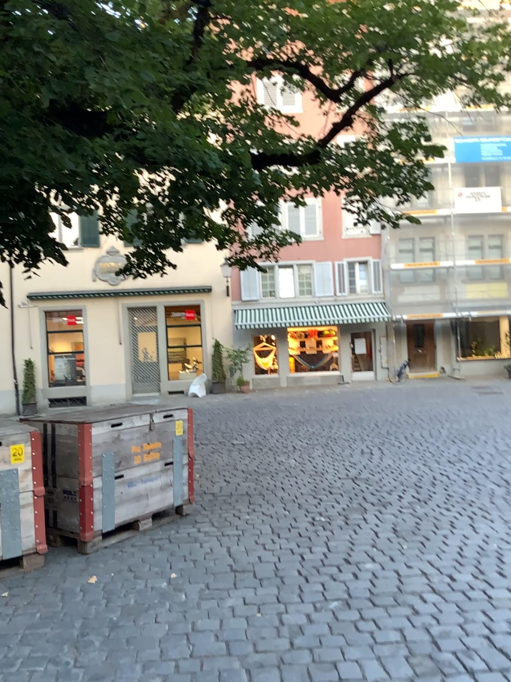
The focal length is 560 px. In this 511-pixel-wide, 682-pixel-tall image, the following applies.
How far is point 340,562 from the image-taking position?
12.1ft

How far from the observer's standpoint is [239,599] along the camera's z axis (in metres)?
3.21

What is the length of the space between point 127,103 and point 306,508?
343 cm

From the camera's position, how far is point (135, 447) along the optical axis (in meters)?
4.59

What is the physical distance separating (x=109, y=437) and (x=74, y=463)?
31 centimetres

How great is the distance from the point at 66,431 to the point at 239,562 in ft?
5.32

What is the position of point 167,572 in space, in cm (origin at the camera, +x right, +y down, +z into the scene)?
(-55, 153, 361)

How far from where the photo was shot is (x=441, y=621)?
2895 mm

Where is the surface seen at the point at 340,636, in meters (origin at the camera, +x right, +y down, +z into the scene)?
(0.43, 1.49, 2.78)

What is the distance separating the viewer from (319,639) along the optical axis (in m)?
2.77

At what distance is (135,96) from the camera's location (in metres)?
3.57

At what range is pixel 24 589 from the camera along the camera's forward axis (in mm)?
3461

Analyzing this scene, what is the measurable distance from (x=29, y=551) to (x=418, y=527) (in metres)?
2.79

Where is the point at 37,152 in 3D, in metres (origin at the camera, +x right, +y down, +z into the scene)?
(-1.55, -1.29, 4.02)

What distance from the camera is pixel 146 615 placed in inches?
121

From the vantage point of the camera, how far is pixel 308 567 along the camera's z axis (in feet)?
11.9
